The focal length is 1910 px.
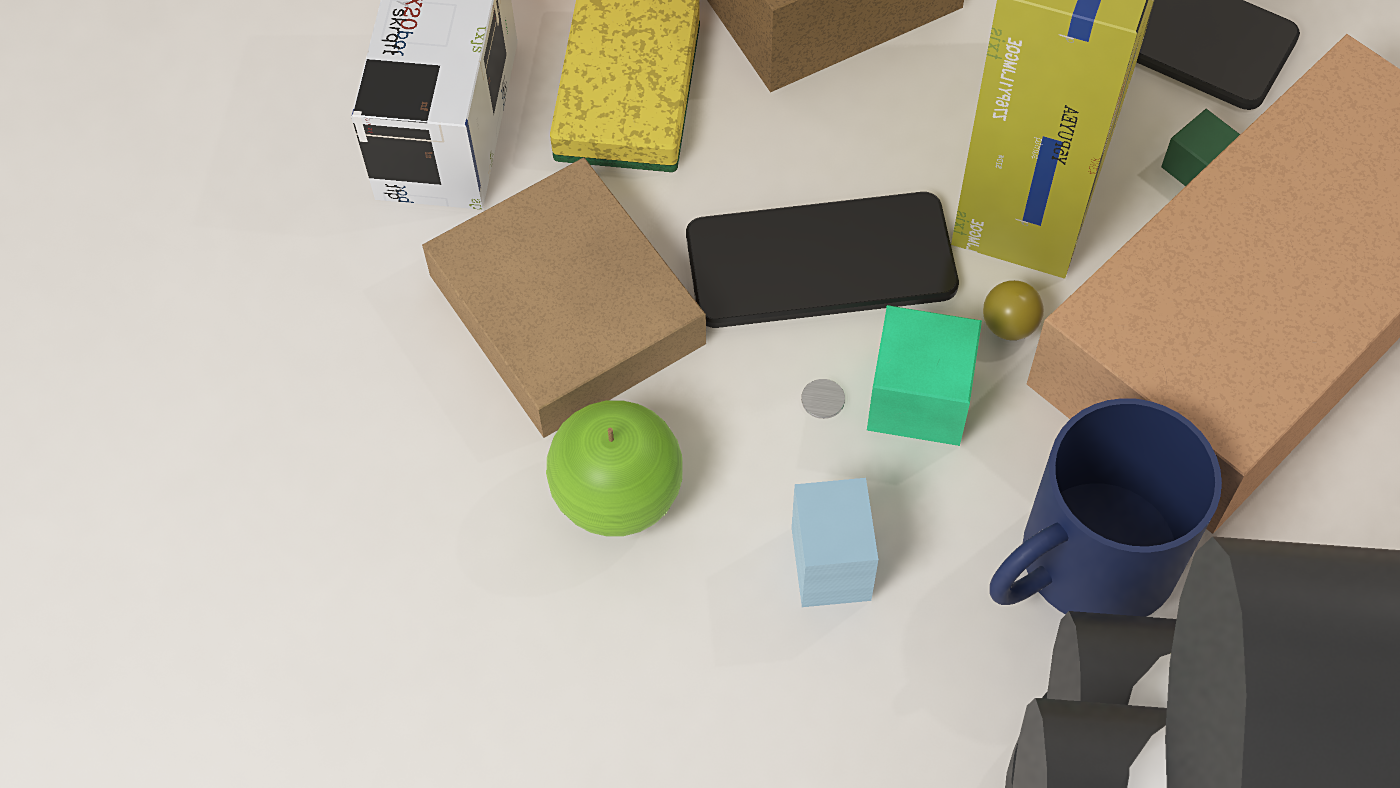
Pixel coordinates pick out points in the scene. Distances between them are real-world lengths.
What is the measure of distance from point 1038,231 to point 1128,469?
0.140m

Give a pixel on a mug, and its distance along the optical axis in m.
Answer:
(1121, 498), 0.977 m

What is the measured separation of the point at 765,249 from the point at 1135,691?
0.372m

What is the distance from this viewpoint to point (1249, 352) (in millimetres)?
943

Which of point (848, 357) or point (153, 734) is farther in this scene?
point (848, 357)

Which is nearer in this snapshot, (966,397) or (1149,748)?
(1149,748)

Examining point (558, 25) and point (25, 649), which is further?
point (558, 25)

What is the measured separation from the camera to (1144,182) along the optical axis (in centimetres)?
107.5

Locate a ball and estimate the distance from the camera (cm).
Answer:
[1013,310], 100.2 cm

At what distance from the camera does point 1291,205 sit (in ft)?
3.229

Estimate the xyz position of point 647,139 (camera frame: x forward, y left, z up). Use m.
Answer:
(1.063, 0.029, 0.142)

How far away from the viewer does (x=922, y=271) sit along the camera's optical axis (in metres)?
1.039

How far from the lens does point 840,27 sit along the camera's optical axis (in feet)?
3.571

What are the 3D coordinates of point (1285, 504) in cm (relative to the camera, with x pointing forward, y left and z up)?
(97.9, -30.0, -5.7)

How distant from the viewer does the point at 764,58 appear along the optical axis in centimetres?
109.1

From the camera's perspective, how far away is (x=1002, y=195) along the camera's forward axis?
100.0 cm

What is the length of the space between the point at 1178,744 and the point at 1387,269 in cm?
46.9

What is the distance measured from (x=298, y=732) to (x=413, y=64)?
0.356 meters

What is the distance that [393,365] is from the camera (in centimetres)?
102.5
